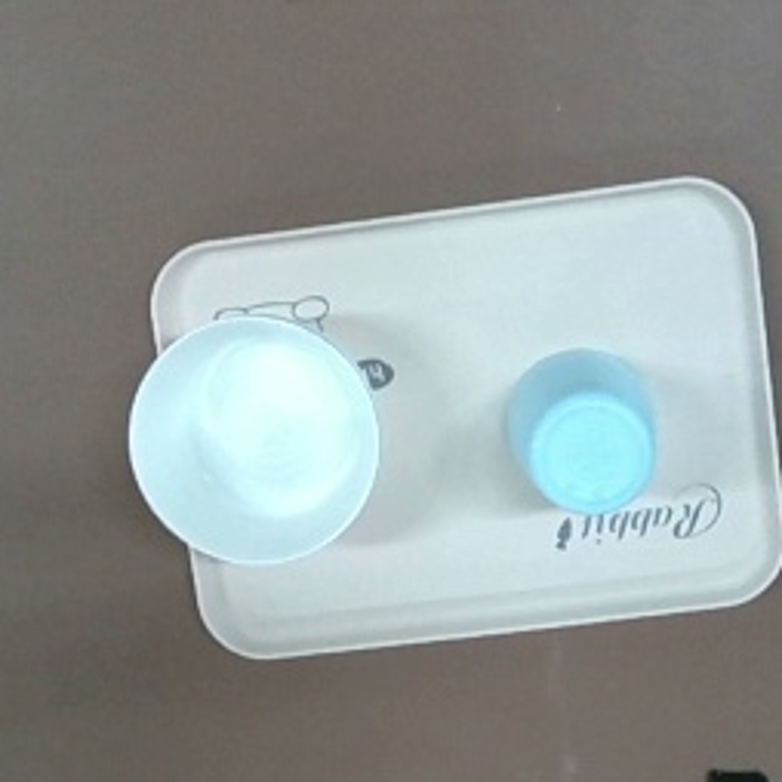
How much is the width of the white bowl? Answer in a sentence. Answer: The white bowl has a width of 11.9 centimetres.
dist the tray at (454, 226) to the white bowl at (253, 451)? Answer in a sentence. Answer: The direct distance between the tray and the white bowl works out to 15.2 centimetres.
